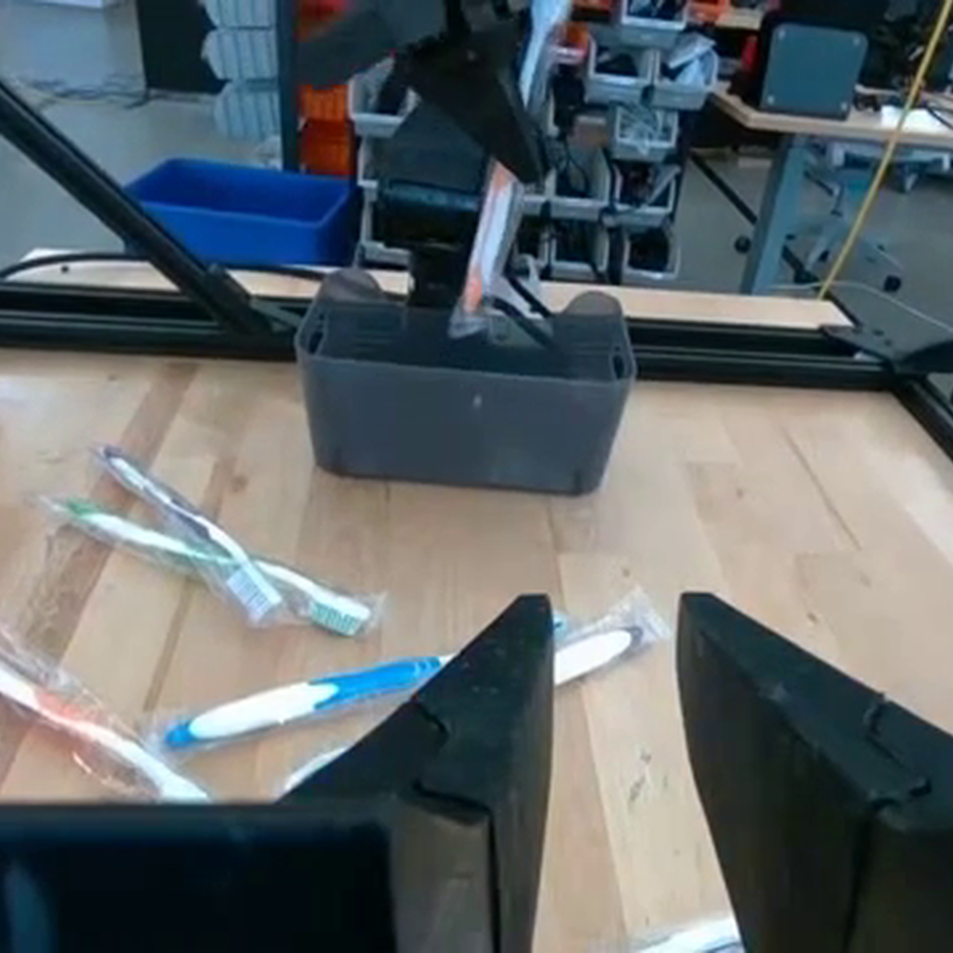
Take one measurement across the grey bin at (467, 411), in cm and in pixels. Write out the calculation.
Physical size ≈ 18.3 cm
Edge pixels: (300, 369), (627, 397)
Size in pixels = √((627 - 300)² + (397 - 369)²) = 328 px
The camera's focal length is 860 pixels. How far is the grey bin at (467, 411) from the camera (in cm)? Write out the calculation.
Depth = focal length · physical size / size in pixels = 860 · 18.3 / 328 = 48.0 cm
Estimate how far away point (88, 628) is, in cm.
39.4
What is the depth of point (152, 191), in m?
2.310
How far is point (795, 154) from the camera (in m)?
2.459
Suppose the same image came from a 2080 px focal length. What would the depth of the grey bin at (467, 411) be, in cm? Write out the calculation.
Depth = focal length · physical size / size in pixels = 2080 · 18.3 / 328 = 116.0 cm
